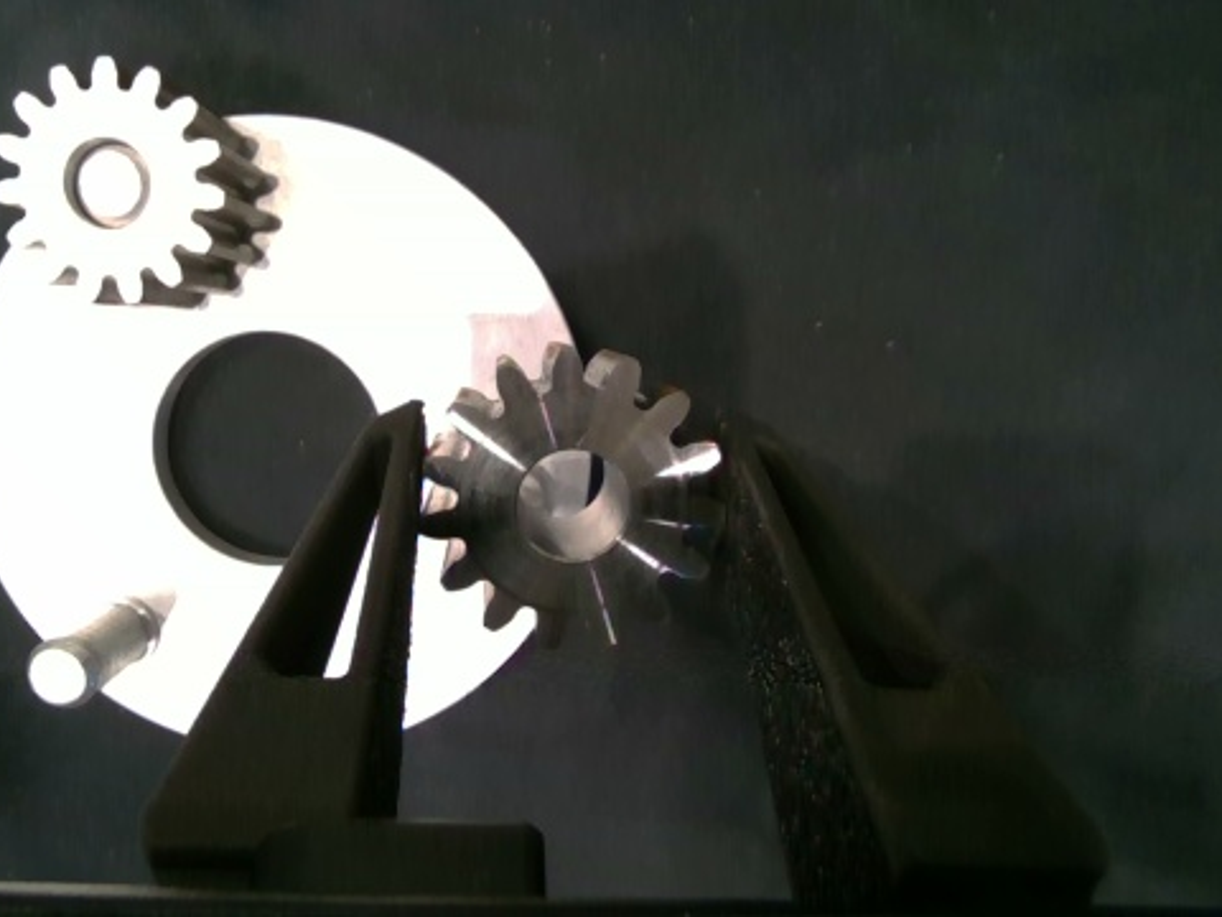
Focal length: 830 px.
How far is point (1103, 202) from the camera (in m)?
0.170
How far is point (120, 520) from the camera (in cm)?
17.7
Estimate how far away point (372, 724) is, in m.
0.074
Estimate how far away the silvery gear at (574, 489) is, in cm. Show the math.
Actual span ~ 3.8 cm
Edge pixels: (574, 350), (574, 622)
Apparent span = 622 - 350 = 272 px
Distance from the camera = focal length * actual span / apparent span = 830 * 3.8 / 272 = 11.6 cm
